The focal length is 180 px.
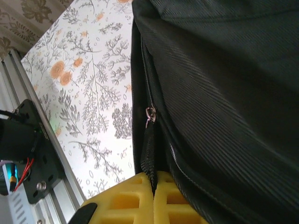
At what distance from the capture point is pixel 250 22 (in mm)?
151

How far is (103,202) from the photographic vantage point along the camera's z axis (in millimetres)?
63

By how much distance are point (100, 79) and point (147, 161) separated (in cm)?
24.7

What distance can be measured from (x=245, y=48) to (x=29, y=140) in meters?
0.32

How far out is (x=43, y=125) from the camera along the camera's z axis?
0.33m

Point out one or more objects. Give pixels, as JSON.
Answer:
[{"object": "small metal zip slider", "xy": [149, 113]}]

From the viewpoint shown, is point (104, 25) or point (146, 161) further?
point (104, 25)

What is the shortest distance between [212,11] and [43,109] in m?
0.33

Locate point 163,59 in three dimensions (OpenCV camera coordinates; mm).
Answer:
(9, -38, 134)

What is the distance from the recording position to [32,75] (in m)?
0.40

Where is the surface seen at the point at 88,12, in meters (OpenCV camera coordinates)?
(-0.134, -0.213, 0.388)

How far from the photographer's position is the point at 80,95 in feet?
1.04

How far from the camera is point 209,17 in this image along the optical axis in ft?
0.50

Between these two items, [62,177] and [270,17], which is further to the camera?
[62,177]

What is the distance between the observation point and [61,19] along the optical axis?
426 millimetres

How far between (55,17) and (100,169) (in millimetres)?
463

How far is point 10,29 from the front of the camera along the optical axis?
0.46 m
